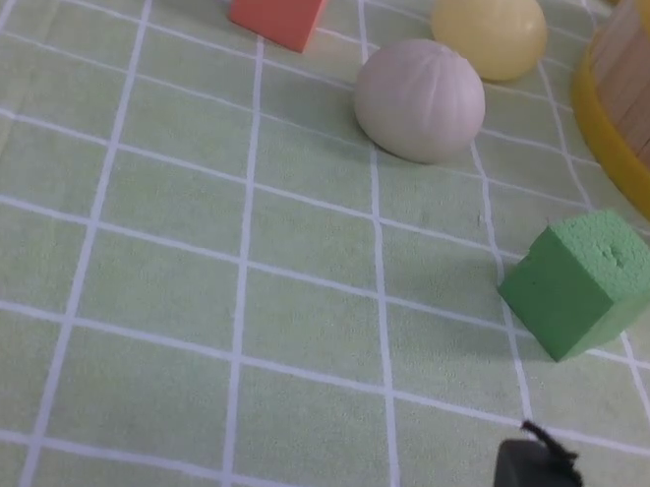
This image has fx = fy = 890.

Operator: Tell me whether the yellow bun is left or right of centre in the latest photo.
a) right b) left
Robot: a) right
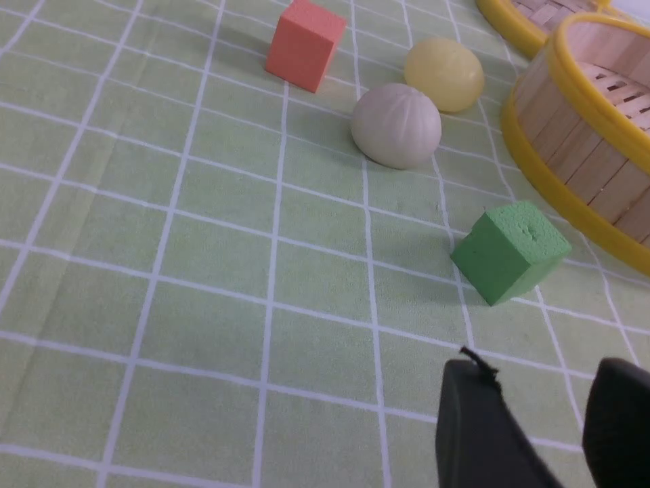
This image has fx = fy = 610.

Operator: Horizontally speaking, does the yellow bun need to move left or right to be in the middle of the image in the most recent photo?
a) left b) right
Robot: a) left
